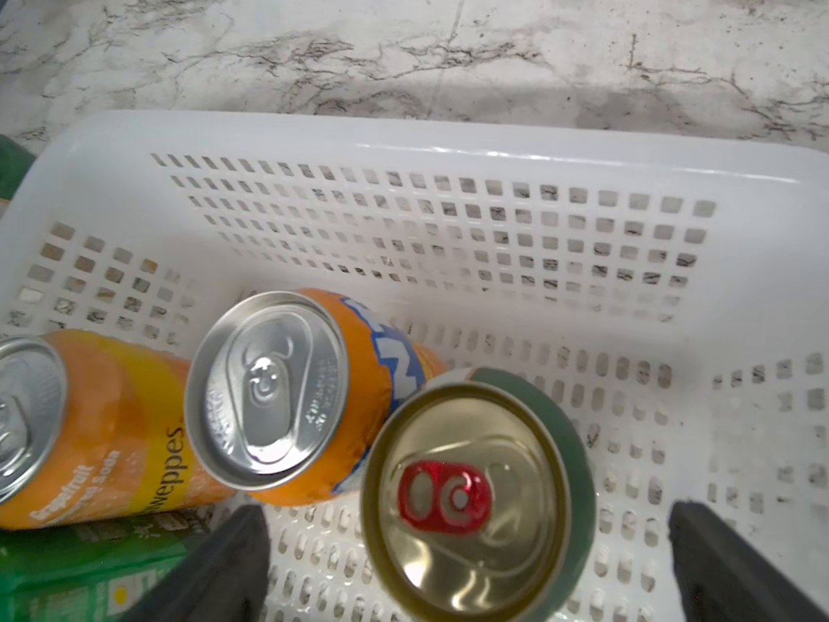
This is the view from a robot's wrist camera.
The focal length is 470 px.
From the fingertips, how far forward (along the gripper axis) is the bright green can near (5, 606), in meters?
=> 0.021m
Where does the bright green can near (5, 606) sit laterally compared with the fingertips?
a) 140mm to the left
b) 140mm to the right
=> a)
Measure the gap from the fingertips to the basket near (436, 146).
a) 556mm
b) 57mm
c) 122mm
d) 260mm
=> c)
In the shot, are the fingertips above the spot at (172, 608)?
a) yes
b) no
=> a)
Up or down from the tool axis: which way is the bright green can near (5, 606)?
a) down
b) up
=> a)
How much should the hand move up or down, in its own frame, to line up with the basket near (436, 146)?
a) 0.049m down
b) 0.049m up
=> b)
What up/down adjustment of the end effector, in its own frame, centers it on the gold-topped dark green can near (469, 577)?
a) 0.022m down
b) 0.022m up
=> a)
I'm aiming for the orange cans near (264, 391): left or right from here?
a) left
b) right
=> a)
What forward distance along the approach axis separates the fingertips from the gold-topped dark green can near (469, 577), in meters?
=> 0.006m
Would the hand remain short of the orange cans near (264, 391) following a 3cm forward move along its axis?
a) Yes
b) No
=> a)
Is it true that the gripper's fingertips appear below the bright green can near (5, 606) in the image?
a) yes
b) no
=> b)
